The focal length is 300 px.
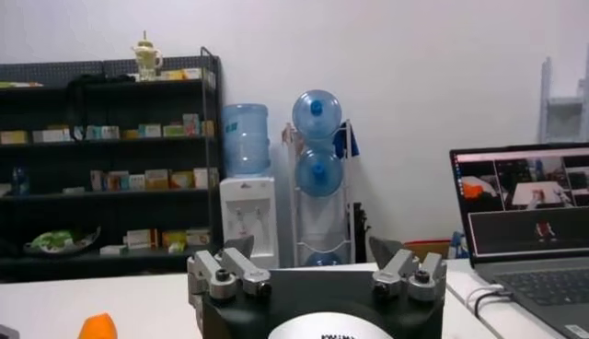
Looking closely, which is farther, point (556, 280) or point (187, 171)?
point (187, 171)

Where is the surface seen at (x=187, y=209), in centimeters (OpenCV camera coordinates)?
(-73.8, 25.8, 200.7)

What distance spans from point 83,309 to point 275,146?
156.9 centimetres

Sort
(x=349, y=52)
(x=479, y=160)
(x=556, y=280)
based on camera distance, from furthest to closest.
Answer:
(x=349, y=52), (x=479, y=160), (x=556, y=280)

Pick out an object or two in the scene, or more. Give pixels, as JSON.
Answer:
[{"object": "orange shirt", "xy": [97, 326]}]

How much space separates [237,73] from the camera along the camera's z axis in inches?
78.51

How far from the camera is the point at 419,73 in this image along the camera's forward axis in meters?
2.01

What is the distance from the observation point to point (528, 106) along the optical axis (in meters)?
2.04

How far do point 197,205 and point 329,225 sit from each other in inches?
35.27

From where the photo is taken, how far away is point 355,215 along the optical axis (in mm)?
1948

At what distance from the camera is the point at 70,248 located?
1747 mm

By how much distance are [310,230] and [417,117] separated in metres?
1.06

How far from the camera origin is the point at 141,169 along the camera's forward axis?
79.24 inches

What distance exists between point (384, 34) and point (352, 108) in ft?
1.72

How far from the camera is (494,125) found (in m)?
2.05

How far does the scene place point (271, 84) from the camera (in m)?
2.00

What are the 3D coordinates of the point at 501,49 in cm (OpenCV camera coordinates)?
(136.6, -81.5, 200.6)

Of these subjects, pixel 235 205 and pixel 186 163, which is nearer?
pixel 235 205
